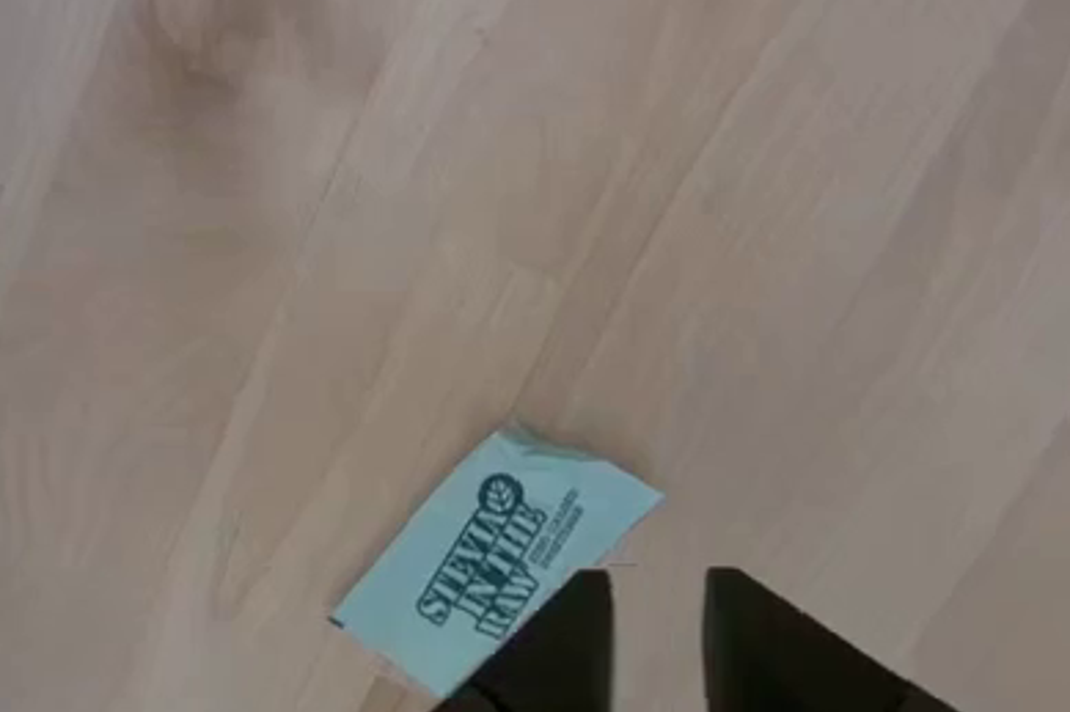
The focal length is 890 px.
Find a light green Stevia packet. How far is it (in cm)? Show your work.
Pixel: (535, 504)
Edge pixels: (380, 652), (590, 454)
Size in pixels = √((590 − 380)² + (652 − 454)²) = 289 px
Actual size ≈ 5.8 cm
Distance from the camera = focal length × actual size / size in pixels = 890 × 5.8 / 289 = 17.9 cm
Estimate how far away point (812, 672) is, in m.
0.07
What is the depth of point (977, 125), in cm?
15.8
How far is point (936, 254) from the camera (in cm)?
16.3
